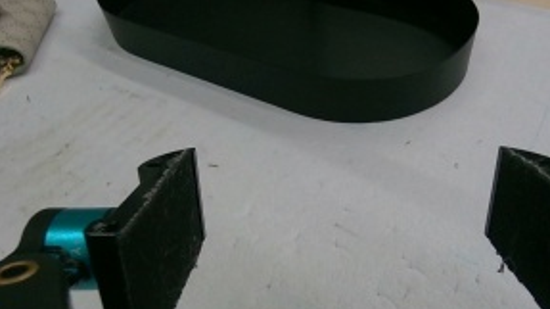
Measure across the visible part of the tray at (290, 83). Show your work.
Real size ≈ 24.7 cm
Edge pixels: (119, 45), (472, 45)
Size in pixels = 472 − 119 = 353 px
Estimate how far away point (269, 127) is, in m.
0.25
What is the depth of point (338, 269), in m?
0.18
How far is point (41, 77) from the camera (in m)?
0.30
